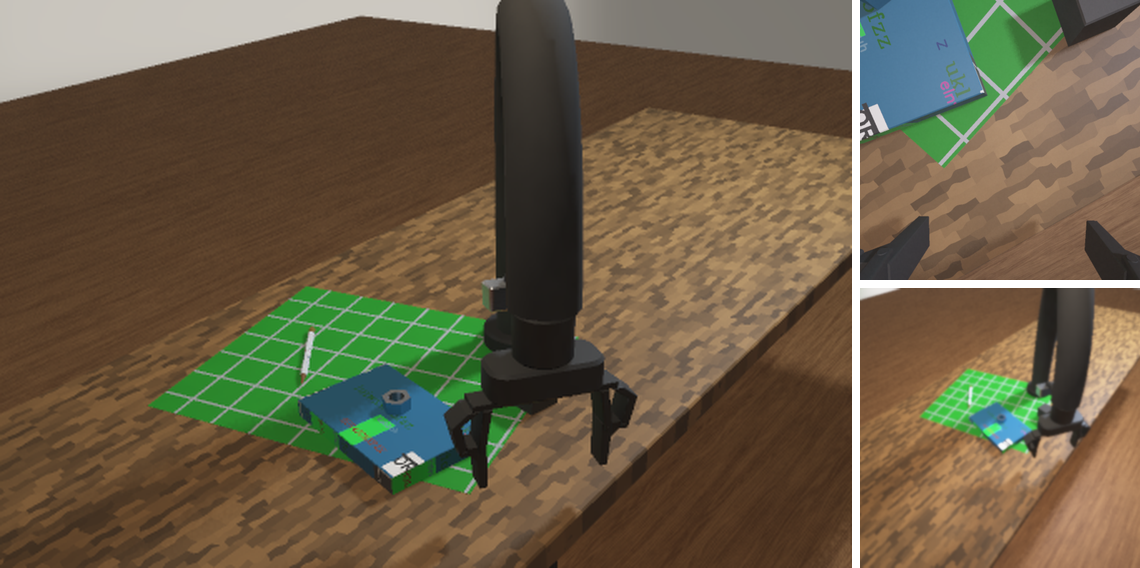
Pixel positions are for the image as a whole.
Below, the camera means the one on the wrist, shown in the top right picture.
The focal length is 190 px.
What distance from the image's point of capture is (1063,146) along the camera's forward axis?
15.5cm

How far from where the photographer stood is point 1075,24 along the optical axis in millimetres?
119

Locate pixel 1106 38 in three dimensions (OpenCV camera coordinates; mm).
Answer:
(80, -77, 143)

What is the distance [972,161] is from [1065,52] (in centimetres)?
11.3

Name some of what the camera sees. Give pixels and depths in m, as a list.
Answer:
- box [884, 62]: 0.137 m

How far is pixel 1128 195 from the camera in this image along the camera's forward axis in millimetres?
836

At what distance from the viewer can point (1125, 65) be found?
0.144 meters

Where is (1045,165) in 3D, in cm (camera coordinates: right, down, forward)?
(3.8, 2.1, 15.8)

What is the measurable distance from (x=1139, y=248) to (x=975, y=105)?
3.608 ft

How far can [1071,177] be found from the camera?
0.158 meters

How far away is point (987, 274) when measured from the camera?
93.4 cm

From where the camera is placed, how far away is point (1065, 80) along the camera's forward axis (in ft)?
0.489

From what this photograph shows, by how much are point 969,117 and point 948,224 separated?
96 millimetres

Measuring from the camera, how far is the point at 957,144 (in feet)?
0.530
